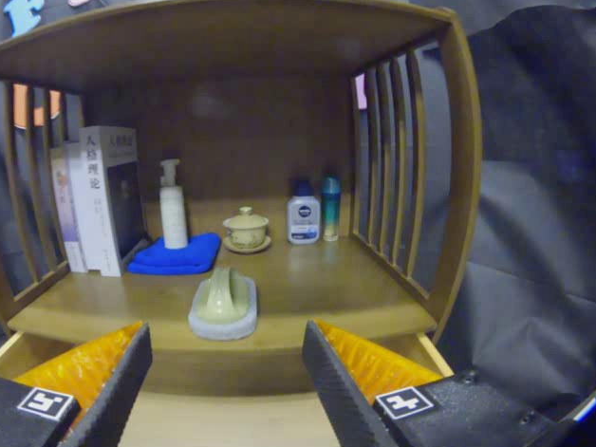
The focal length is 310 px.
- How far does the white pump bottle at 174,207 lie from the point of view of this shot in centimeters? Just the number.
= 51.5
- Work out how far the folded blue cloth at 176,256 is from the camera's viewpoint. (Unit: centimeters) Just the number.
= 46.4
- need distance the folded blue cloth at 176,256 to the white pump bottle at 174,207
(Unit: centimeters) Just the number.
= 11.2
